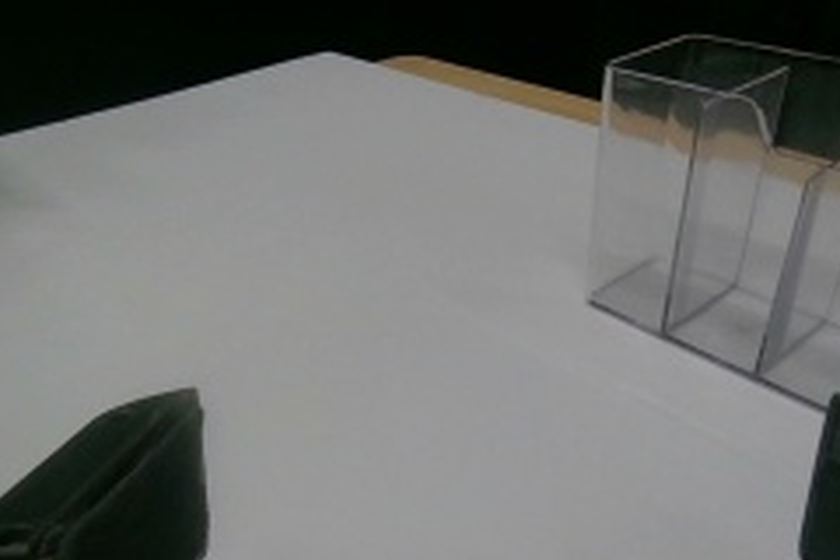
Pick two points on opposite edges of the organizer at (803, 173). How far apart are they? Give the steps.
Actual size ≈ 12.0 cm
Opposite edges: (777, 386), (831, 62)
Size in the image = √((831 - 777)² + (386 - 62)²) = 328 px
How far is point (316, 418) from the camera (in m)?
0.28
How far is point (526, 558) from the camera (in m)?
0.23
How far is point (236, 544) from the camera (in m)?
0.24
